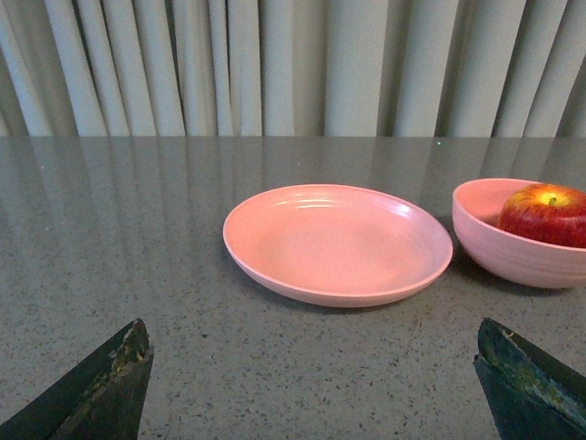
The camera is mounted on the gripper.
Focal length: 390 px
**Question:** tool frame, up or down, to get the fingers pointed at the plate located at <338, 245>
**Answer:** down

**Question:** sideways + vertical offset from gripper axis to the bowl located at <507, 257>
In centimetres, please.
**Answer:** right: 16.1 / down: 8.0

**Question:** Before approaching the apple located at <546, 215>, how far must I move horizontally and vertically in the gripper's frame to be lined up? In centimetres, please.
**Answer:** right: 20.3 / down: 6.2

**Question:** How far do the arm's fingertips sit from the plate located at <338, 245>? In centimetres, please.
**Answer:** 26.6

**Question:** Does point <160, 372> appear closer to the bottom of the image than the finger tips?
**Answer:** yes

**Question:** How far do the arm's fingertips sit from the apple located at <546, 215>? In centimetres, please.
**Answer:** 28.6

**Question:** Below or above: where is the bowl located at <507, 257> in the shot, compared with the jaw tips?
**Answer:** above

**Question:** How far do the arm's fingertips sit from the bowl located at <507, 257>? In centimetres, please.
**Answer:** 24.0

